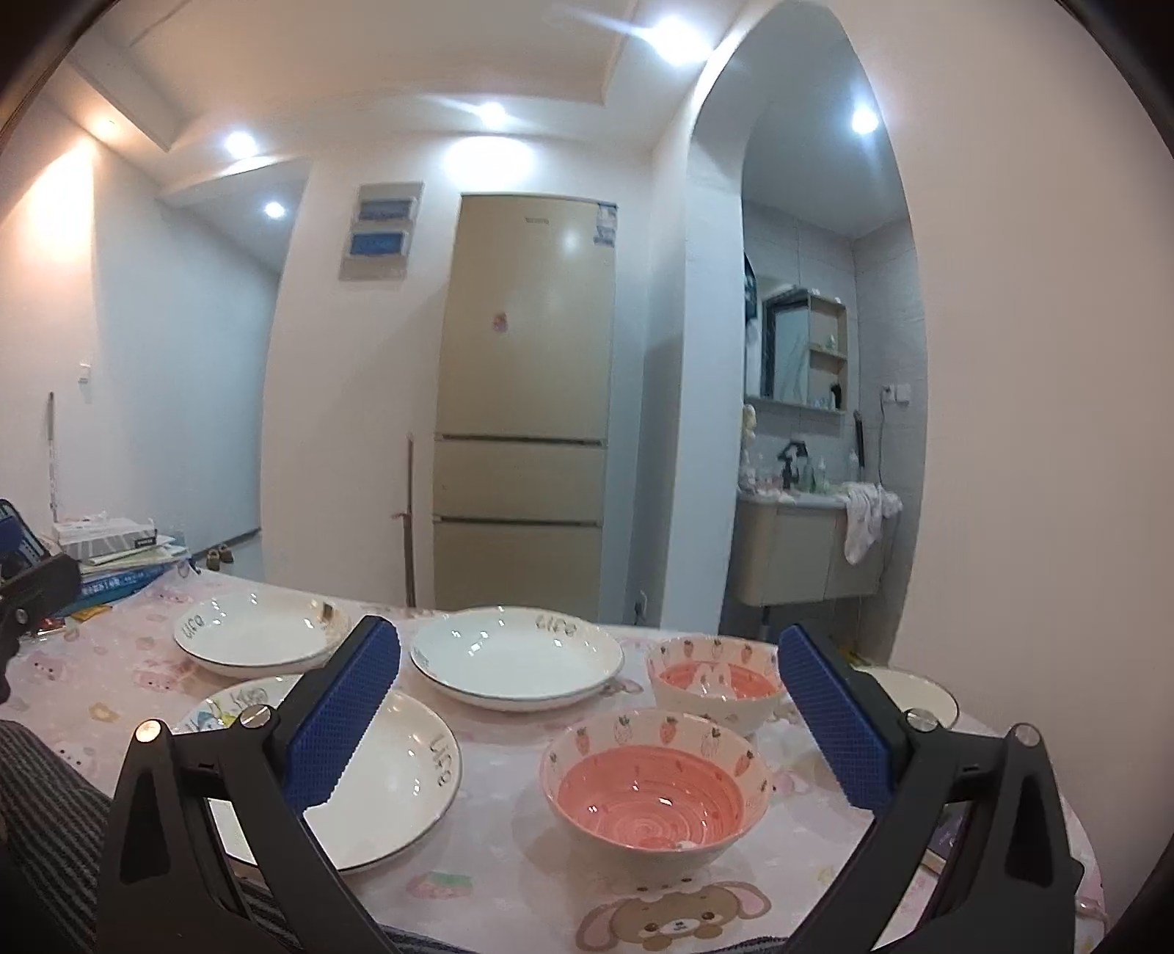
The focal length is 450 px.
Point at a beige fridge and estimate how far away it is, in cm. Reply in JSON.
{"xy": [519, 472], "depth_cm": 132.1}
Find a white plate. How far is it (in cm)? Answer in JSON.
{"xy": [397, 787], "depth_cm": 21.1}
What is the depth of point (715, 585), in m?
1.550
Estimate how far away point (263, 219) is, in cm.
203.3
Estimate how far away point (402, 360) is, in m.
1.692
